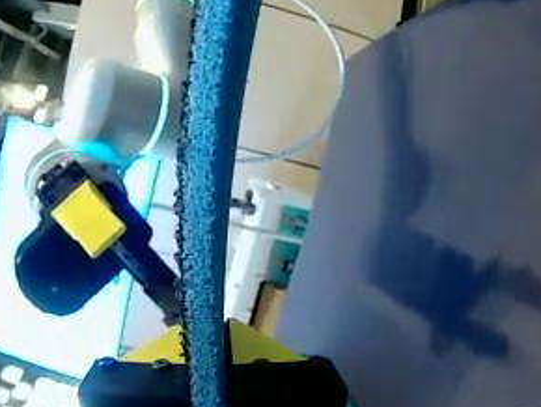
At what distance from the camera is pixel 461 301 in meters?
0.40

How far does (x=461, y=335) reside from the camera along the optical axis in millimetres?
385

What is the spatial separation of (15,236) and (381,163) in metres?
1.36

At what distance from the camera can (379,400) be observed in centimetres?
48.8

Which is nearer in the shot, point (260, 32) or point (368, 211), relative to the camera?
point (368, 211)

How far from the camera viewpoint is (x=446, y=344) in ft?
1.32

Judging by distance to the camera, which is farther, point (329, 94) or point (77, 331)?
point (329, 94)

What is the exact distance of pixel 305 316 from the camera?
848mm

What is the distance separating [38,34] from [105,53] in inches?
200.54

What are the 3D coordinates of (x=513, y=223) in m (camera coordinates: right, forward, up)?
(0.253, 0.353, -0.025)

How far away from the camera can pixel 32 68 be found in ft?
18.44

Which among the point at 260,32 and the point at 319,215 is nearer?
the point at 319,215

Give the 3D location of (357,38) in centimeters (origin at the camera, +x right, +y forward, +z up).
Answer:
(54.0, 216.4, 96.2)

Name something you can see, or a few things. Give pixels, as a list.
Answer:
- insole (222, 86)

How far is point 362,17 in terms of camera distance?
84.13 inches

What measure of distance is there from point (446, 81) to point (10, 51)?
6.88 meters

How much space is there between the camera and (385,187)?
65.2 cm

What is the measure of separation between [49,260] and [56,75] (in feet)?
22.86
